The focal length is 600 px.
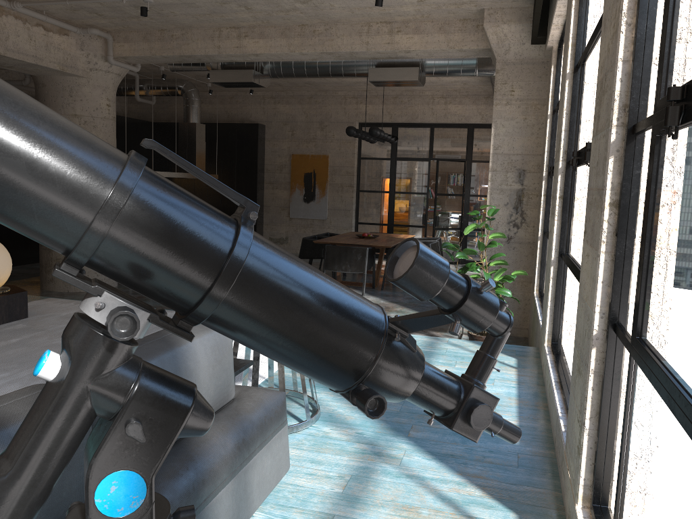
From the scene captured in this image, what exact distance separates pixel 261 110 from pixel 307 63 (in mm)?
6155

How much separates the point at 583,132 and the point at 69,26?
274 inches

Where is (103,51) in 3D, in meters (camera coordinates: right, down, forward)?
(-3.35, -2.87, 8.26)

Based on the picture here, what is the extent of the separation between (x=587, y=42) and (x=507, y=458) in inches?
93.4

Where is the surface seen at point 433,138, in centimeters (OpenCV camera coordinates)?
(197, -271, 1346)

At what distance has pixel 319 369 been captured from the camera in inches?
22.1

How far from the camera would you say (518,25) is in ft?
21.2

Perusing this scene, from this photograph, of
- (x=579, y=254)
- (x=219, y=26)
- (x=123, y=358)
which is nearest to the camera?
(x=123, y=358)

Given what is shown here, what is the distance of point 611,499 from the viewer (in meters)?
1.83

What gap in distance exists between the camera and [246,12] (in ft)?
23.2

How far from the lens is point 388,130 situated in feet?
45.0

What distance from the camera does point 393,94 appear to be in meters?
13.4

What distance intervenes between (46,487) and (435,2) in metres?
6.73

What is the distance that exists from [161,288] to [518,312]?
22.5 ft

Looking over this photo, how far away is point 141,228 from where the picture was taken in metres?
0.47

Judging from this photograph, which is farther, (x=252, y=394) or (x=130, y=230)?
(x=252, y=394)

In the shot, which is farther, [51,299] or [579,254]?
[51,299]

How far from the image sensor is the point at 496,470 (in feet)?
8.72

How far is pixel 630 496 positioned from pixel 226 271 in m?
1.51

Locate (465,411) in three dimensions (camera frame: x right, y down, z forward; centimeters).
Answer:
(13, 16, 65)

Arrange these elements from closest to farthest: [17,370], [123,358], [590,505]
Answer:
[123,358] → [590,505] → [17,370]

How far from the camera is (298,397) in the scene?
347 cm
